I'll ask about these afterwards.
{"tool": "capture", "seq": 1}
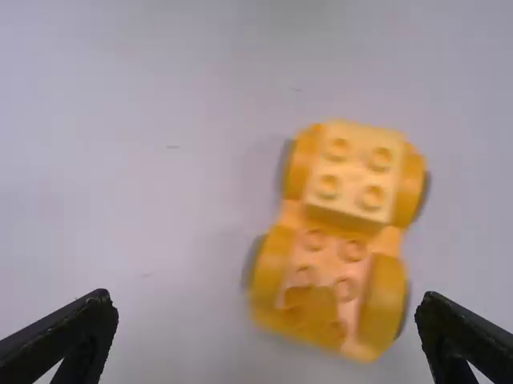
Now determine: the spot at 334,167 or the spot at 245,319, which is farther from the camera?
The spot at 245,319.
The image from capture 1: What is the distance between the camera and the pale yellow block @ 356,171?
12.1 centimeters.
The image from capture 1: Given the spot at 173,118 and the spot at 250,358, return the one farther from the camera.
The spot at 173,118.
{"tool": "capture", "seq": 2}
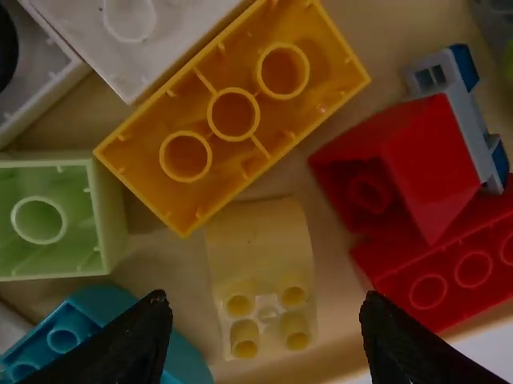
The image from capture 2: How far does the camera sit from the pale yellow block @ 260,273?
9.6 centimeters.
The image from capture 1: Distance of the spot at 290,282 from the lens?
11.9 centimeters.
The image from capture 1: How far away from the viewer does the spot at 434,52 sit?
18.3 centimeters.
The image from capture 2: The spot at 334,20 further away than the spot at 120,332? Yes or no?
Yes.
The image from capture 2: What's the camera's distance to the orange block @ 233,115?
8.4 centimeters.
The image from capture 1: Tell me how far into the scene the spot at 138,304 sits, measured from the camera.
14.9 centimeters.
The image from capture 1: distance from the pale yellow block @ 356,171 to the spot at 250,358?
9.2 centimeters.
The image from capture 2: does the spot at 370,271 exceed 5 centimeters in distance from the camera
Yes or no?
Yes.
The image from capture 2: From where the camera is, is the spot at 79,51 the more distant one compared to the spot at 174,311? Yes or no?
No.
